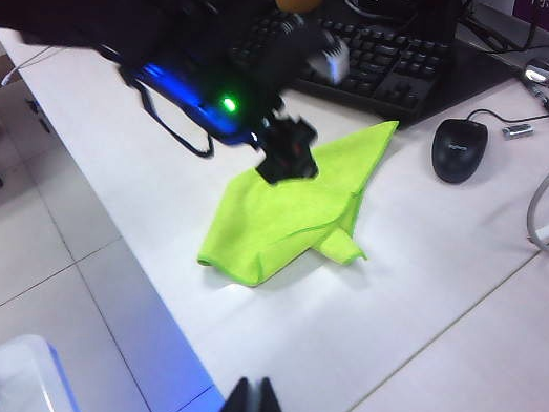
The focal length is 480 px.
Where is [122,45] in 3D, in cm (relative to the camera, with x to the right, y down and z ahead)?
(-9.5, -10.0, 30.3)

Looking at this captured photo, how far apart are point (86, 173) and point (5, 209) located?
133.0 cm

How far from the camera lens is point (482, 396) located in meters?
0.41

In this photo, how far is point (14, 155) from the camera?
1994 millimetres

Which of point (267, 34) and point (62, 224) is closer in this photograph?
point (267, 34)

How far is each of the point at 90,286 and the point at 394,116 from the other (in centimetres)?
121.2

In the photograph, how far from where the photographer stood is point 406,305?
47.5cm

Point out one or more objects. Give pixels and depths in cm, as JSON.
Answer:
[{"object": "keyboard", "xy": [376, 57], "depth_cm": 67.8}, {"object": "rag", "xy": [292, 217], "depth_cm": 54.5}]

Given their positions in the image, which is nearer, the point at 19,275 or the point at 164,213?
the point at 164,213

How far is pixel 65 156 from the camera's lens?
1939mm

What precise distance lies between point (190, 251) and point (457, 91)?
16.94 inches

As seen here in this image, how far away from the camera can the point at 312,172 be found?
449 mm

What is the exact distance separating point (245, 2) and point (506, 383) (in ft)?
1.25

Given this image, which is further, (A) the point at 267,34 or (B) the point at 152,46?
(A) the point at 267,34

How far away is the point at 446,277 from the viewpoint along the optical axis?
1.601 feet

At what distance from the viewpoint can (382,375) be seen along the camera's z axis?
0.43 m

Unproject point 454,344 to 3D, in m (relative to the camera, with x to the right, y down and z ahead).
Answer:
(0.168, 0.129, 0.442)

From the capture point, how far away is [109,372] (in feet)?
4.36
